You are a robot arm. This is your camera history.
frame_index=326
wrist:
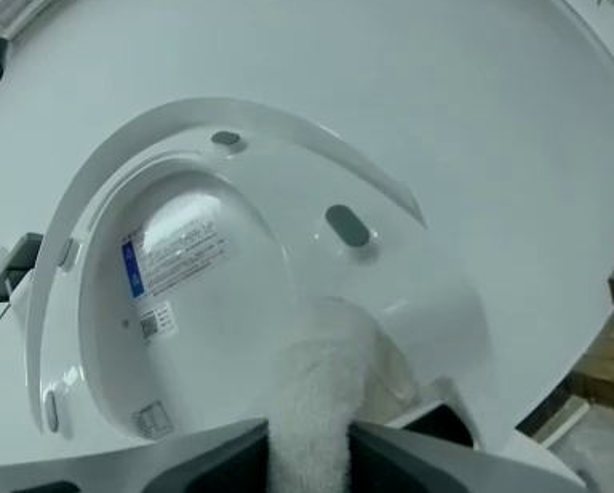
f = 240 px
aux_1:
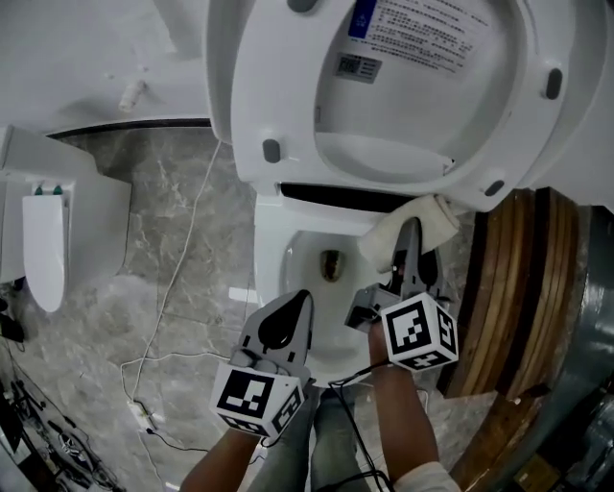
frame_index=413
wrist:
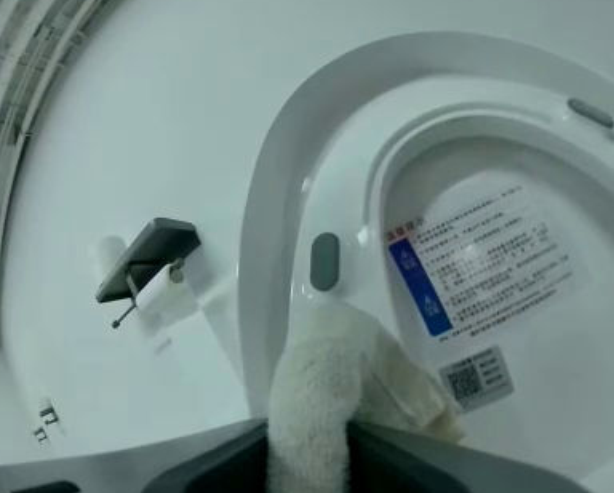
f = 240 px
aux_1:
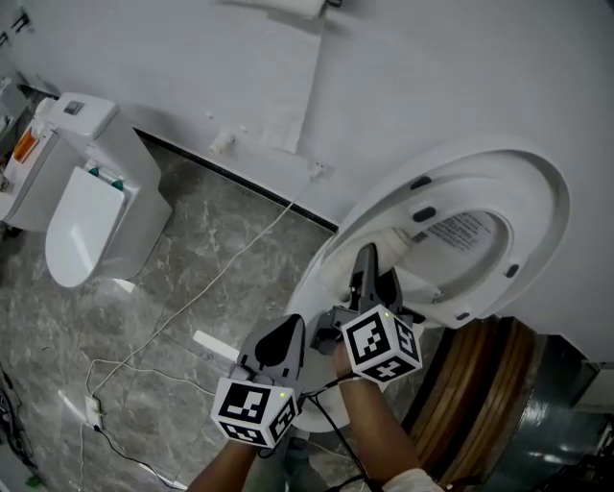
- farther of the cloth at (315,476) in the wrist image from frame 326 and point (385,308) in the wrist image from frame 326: Point (385,308) in the wrist image from frame 326
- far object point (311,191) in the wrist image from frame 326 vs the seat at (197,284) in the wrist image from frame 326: The seat at (197,284) in the wrist image from frame 326
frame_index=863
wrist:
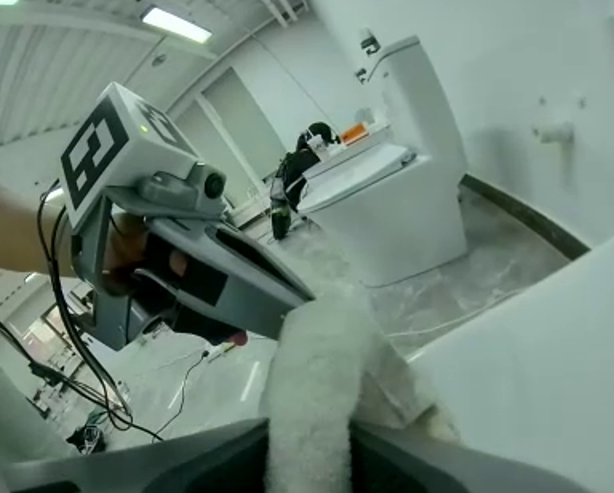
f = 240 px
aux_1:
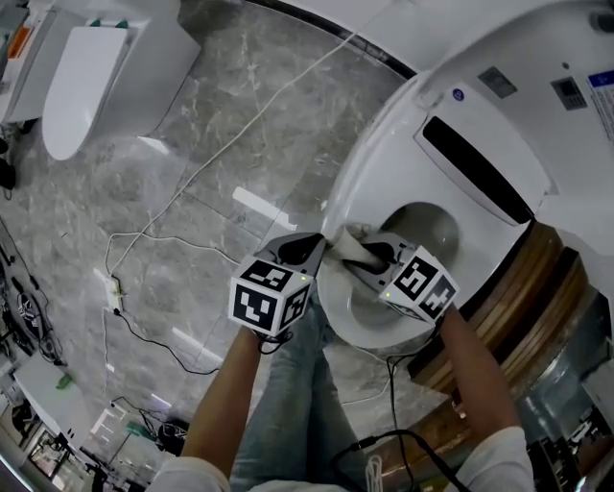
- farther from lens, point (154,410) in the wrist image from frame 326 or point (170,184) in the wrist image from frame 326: Point (170,184) in the wrist image from frame 326
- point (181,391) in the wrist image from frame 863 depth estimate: 104 centimeters
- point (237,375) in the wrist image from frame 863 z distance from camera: 91 centimeters
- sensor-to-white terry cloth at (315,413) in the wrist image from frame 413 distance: 6 centimeters
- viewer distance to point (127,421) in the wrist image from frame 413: 55 centimeters
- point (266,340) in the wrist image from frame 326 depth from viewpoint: 22 centimeters
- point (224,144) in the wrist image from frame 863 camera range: 423 centimeters
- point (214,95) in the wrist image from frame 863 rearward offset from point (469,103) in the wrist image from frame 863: 307 centimeters
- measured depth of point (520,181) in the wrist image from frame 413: 17 centimeters
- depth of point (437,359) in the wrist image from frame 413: 15 centimeters
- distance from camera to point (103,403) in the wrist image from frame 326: 14 centimeters
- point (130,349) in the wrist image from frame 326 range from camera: 22 centimeters
